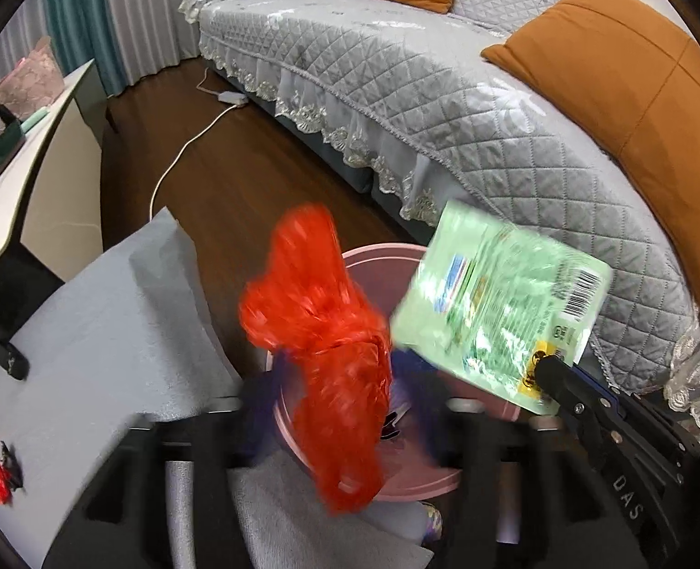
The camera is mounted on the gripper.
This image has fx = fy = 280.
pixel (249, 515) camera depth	140 mm
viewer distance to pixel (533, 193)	267 mm
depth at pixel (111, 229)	580 mm
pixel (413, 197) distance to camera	433 mm
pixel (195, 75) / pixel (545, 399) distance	1801 mm
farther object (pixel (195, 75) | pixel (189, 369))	pixel (195, 75)
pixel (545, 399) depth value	119 mm
